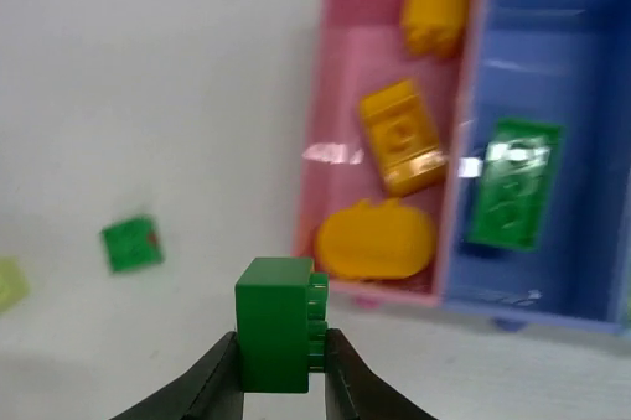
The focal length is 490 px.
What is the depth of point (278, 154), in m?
0.31
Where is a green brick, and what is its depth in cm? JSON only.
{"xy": [521, 159], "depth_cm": 24.5}
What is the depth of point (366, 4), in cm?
27.8
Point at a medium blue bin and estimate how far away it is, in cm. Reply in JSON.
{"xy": [570, 53], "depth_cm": 26.7}
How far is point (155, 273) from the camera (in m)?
0.34
